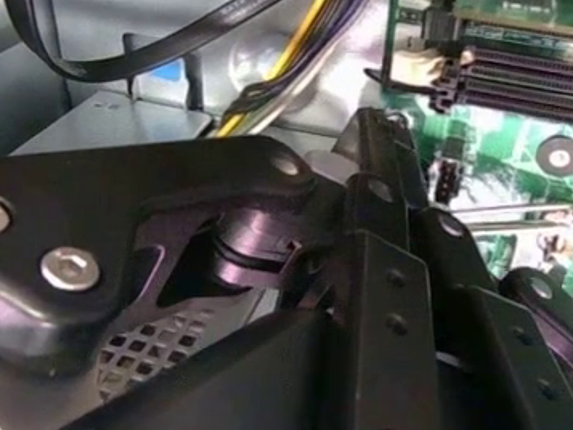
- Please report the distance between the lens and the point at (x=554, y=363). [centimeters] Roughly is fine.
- Somewhere near 9 centimeters.
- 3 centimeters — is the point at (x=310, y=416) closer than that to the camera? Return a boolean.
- false
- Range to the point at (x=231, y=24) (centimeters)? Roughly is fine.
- Approximately 15 centimeters.
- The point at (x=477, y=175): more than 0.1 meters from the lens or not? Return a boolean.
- true
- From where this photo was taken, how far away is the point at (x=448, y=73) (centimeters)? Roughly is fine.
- The point at (x=448, y=73) sits about 14 centimeters away.
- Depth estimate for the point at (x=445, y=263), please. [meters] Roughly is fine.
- Roughly 0.11 meters from the viewpoint.
